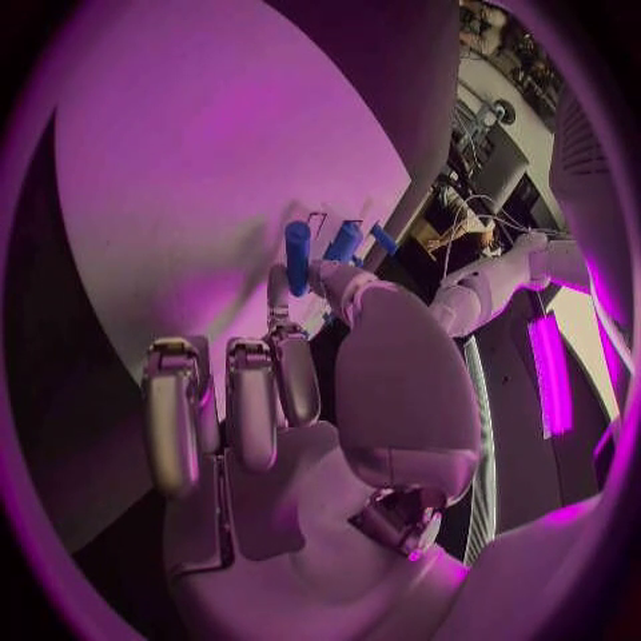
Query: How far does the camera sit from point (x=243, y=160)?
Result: 6.2 cm
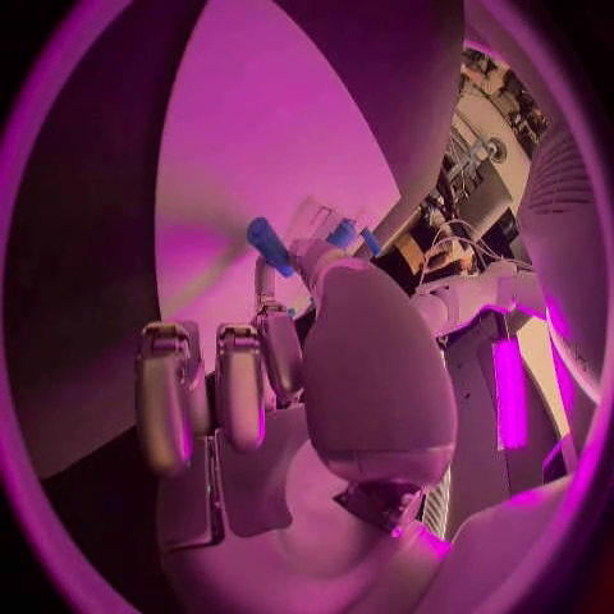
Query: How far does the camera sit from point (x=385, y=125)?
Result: 11.3 cm
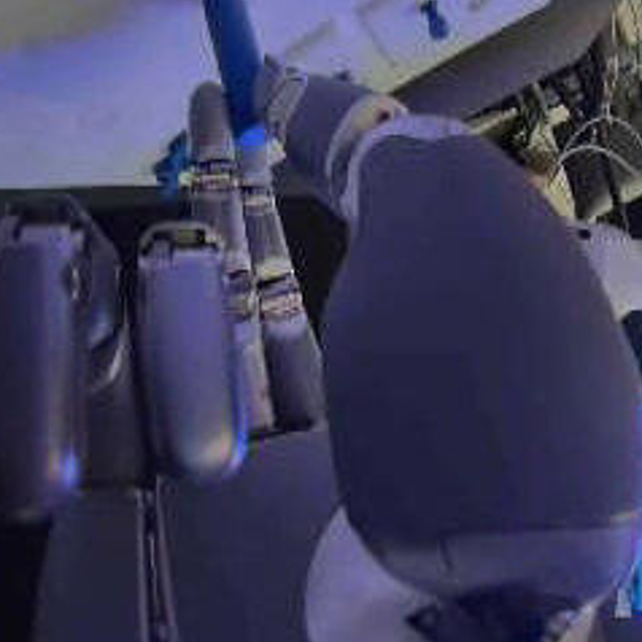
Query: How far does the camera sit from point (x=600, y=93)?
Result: 54.1 cm
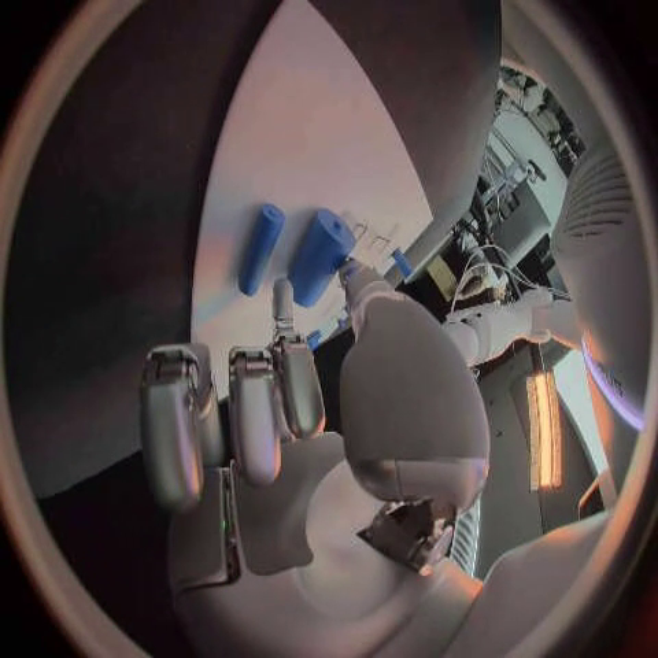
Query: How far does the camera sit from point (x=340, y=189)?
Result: 11.9 cm
